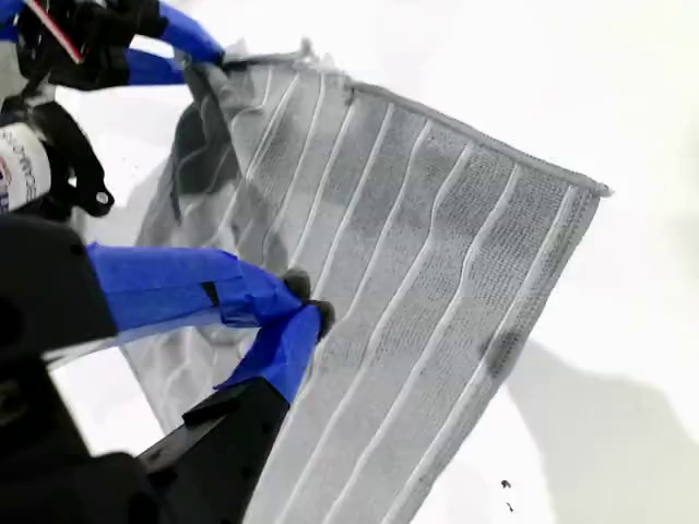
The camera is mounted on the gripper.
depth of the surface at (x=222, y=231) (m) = 0.336
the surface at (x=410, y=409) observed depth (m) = 0.232
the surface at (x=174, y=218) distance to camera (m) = 0.389
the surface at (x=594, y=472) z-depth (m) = 0.183
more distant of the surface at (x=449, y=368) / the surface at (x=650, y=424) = surface at (x=449, y=368)
